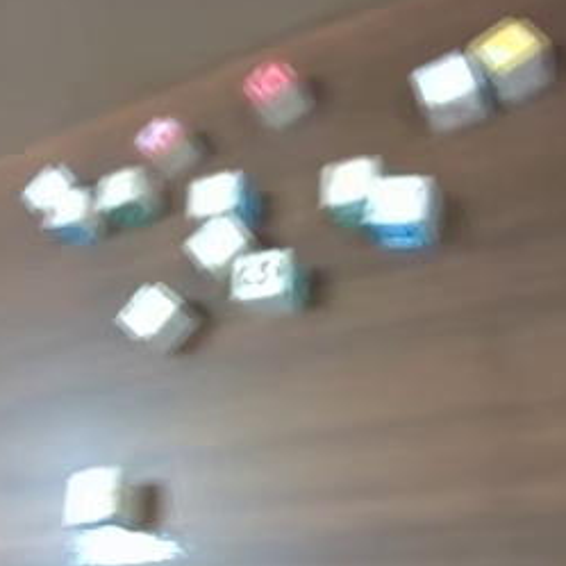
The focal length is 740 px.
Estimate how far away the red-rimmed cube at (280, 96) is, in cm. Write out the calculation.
Real span ≈ 4.8 cm
Edges: (259, 65), (297, 121)
Span in pixels = √((297 − 259)² + (121 − 65)²) = 68 px
Distance = focal length × real span / span in pixels = 740 × 4.8 / 68 = 52.2 cm
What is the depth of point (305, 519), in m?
0.410
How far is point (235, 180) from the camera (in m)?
0.500
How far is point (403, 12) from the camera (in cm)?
53.3
